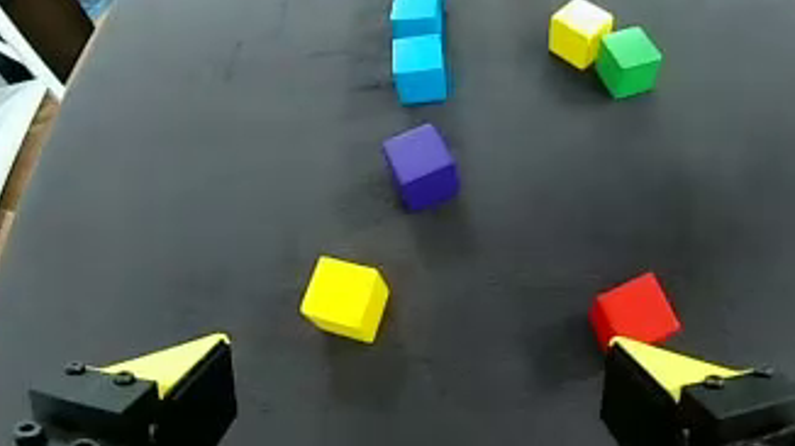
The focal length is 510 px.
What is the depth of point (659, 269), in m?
0.244
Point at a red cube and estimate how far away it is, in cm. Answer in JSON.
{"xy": [632, 310], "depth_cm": 20.8}
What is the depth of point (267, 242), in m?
0.284
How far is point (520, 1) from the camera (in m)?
0.369
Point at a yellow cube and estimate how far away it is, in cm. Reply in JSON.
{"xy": [347, 293], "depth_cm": 23.1}
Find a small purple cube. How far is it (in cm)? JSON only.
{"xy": [423, 164], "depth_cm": 26.5}
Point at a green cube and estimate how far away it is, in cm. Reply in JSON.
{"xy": [627, 62], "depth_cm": 28.5}
